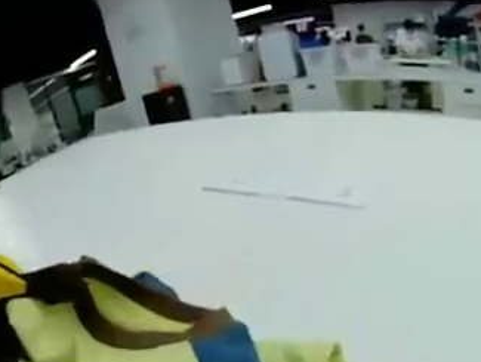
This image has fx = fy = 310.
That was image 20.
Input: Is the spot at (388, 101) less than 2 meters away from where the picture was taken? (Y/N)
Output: N
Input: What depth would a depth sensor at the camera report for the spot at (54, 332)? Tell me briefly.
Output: Approximately 0.17 meters.
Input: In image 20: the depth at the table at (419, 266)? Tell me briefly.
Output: The depth is 0.26 meters.
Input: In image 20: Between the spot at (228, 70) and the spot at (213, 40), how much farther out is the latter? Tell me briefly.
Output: 0.42 meters.
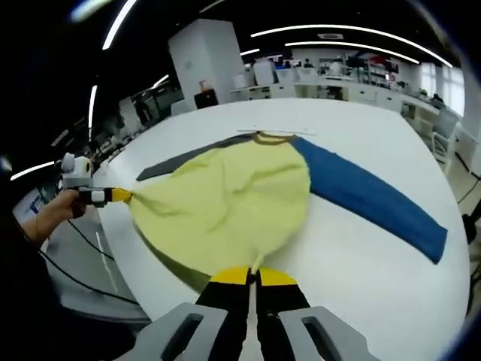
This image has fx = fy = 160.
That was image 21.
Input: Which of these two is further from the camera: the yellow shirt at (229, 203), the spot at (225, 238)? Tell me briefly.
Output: The more distant is the yellow shirt at (229, 203).
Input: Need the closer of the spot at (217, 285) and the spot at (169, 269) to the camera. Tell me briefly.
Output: The spot at (217, 285), it seems.
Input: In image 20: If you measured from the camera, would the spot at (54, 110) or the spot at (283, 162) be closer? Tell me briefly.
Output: The spot at (283, 162) is nearer.
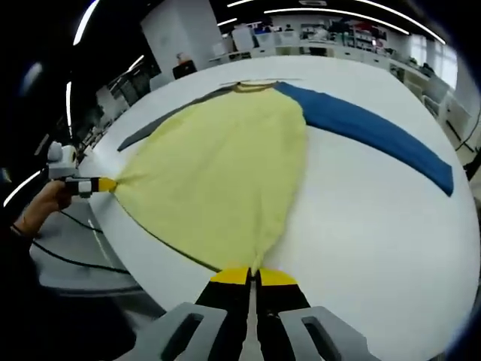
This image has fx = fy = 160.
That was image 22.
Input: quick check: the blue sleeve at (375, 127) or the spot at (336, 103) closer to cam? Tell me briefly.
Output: The blue sleeve at (375, 127), by the look of it.
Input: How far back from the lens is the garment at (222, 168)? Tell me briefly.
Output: The camera is 0.20 meters from the garment at (222, 168).
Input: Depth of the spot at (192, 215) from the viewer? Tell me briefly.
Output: Maybe 0.17 meters.
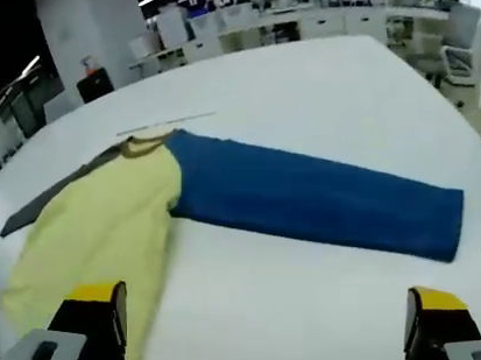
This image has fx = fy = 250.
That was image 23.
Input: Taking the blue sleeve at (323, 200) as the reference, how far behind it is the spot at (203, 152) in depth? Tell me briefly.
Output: Close to 0.13 meters.
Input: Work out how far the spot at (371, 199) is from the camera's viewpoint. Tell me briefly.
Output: Roughly 0.21 meters.
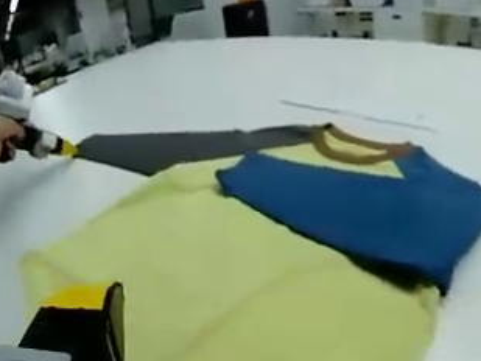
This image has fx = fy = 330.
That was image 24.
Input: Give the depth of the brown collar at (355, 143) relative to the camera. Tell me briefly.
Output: Approximately 0.41 meters.
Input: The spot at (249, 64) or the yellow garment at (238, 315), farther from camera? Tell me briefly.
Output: The more distant is the spot at (249, 64).
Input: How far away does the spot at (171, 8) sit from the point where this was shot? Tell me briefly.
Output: I'd estimate 5.21 meters.
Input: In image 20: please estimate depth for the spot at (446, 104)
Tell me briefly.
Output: 1.74 meters, roughly.
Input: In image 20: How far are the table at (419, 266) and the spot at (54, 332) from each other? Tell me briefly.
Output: About 0.32 meters.
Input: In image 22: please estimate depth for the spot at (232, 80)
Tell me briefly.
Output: 0.47 meters or so.
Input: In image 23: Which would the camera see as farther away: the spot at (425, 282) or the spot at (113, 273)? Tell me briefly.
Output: The spot at (113, 273) lies farther out.
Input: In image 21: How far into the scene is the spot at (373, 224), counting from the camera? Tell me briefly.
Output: Estimated at 0.18 meters.
